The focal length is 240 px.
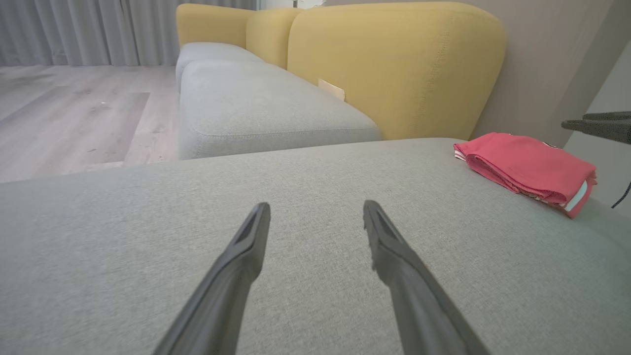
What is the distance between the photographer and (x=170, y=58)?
9.729 ft

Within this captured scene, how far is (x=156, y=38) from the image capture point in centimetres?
280.0

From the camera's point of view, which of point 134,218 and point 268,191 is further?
point 268,191

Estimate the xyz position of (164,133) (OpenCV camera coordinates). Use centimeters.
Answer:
(-81.8, -29.4, 128.8)

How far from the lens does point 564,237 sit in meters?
0.289

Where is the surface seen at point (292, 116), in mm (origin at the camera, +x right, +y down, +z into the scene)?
(-60, -189, 637)

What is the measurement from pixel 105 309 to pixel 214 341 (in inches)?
6.40

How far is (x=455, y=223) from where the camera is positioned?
0.903 ft

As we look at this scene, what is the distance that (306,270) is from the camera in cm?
20.0

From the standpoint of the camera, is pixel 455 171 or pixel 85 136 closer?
pixel 455 171

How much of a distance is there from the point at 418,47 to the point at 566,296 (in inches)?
25.06

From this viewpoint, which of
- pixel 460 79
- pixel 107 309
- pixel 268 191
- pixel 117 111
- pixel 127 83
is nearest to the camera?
pixel 107 309

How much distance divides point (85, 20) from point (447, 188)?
3853mm

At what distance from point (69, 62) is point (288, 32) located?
286.4 cm

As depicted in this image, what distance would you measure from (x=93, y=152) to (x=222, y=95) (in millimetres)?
821

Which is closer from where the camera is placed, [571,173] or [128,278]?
[128,278]

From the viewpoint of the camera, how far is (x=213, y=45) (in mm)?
2010

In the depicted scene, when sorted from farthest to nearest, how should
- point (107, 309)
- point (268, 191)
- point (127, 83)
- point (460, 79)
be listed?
point (127, 83)
point (460, 79)
point (268, 191)
point (107, 309)

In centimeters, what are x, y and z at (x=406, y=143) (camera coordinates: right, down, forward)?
(19.7, -9.6, 51.7)

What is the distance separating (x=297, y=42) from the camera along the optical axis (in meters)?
1.325

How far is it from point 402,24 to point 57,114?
1.918m

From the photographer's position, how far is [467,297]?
0.199 m

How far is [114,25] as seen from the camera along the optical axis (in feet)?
8.395
